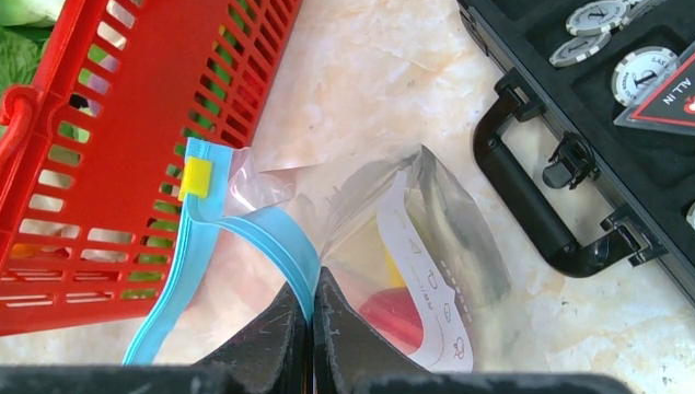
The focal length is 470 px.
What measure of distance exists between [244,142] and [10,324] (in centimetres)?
25.1

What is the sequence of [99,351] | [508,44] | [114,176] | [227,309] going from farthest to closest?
[99,351] > [227,309] > [508,44] > [114,176]

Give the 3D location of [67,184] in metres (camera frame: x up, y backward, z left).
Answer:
(0.008, -0.297, 0.182)

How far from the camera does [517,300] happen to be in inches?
13.72

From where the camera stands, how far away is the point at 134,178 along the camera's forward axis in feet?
1.097

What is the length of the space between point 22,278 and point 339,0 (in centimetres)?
37.5

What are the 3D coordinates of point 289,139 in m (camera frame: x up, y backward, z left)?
(0.056, -0.463, 0.057)

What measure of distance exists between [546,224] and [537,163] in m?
0.055

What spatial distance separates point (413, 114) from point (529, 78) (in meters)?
0.109

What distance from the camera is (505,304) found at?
336 millimetres

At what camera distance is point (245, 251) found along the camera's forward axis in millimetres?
451

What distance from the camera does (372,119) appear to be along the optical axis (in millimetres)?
435

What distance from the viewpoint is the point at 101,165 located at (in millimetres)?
305

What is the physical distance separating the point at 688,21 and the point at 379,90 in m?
0.228

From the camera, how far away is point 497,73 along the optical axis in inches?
15.87

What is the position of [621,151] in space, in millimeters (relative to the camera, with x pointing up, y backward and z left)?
(28, -305, -172)

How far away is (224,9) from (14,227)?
0.231m

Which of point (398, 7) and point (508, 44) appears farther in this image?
point (398, 7)

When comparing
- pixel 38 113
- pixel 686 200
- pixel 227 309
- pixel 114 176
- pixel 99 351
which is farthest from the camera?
pixel 99 351

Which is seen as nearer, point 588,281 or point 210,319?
point 588,281

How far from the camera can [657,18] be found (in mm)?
316

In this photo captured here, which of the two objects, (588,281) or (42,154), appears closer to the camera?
(42,154)

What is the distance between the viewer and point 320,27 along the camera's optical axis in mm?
484
